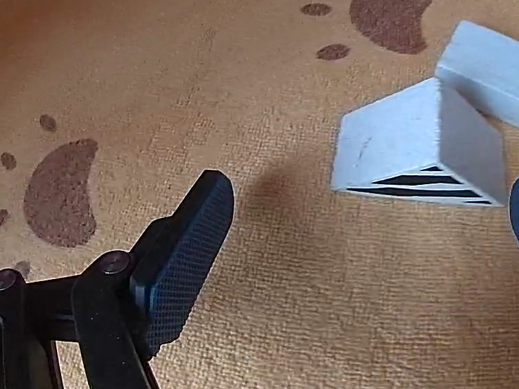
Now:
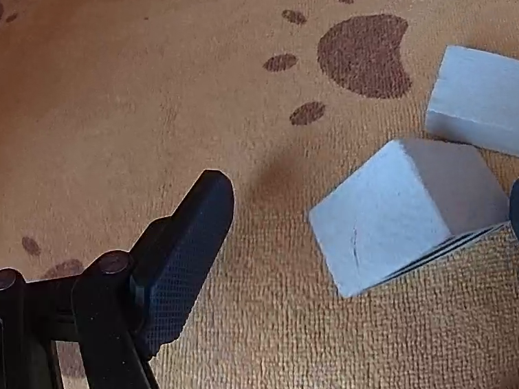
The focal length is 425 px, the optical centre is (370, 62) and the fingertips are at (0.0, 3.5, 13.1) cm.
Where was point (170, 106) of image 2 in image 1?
[210, 26]
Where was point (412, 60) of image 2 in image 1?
[430, 29]
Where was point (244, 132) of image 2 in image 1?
[273, 57]
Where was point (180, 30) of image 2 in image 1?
out of view
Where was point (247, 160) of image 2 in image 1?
[272, 77]
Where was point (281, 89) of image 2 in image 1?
[313, 30]
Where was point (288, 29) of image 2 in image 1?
out of view
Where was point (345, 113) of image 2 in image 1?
[365, 58]
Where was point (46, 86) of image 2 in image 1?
out of view
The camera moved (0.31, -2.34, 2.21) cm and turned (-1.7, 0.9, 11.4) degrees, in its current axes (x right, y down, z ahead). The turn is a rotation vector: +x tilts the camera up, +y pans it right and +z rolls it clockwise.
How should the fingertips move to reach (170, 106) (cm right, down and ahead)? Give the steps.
In image 1: (210, 26)
Lens distortion: significant, but it mostly cancels in the depth
Without the rotation = (210, 26) rotated by (1.7, -0.9, -11.4) degrees = (197, 46)
Shift in y = 46 - 106 = -60 px
Pixels from centre = 46 - 62 = -16 px
Depth = (focal length × move down - pixels from centre × move ahead) / shift = (425 × (-2.34) - (-16) × 2.21) / (-60) = (-994.5 - (-35.36)) / (-60) = -959.14 / (-60) = 16.0 cm
Right of the camera ≈ -8.2 cm
Down from the camera ≈ 1.8 cm
From the fingertips = (right, down, depth) - fingertips = (-8.2, 1.8, 16.0) - (0.0, 3.5, 13.1) = (-8.2, -1.7, 2.9) cm
Between the fingers? no
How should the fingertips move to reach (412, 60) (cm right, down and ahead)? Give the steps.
In image 1: (430, 29)
Lens distortion: small
Without the rotation = (430, 29) rotated by (1.7, -0.9, -11.4) degrees = (414, 6)
Shift in y = 6 - 60 = -54 px
Pixels from centre = 6 - 62 = -56 px
Depth = (focal length × move down - pixels from centre × move ahead) / shift = (425 × (-2.34) - (-56) × 2.21) / (-54) = (-994.5 - (-123.76)) / (-54) = -870.74 / (-54) = 16.1 cm
Right of the camera = (x - centre x) × depth / focal length = (412 - 370) × 16.1 / 425 = 1.6 cm
Down from the camera = (y - centre y) × depth / focal length = (60 - 62) × 16.1 / 425 = -0.1 cm
From the fingertips = (right, down, depth) - fingertips = (1.6, -0.1, 16.1) - (0.0, 3.5, 13.1) = (1.6, -3.6, 3.0) cm
Between the fingers? no
